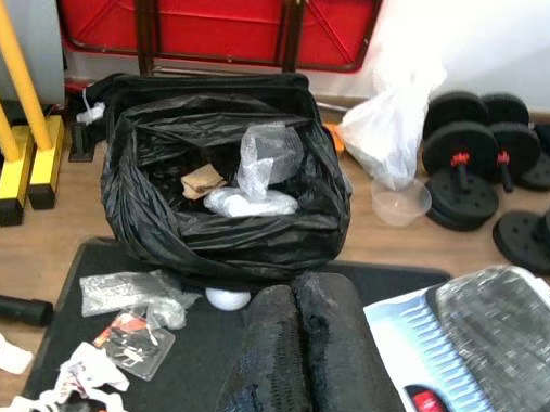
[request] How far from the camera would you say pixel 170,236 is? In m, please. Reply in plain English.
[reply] That's 0.822 m.
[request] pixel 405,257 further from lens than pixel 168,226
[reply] Yes.
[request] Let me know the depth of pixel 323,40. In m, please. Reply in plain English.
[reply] Approximately 1.254 m.
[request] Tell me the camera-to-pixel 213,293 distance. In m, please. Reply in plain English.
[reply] Around 0.948 m.
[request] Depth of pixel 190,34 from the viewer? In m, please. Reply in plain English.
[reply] It's roughly 1.206 m from the lens.
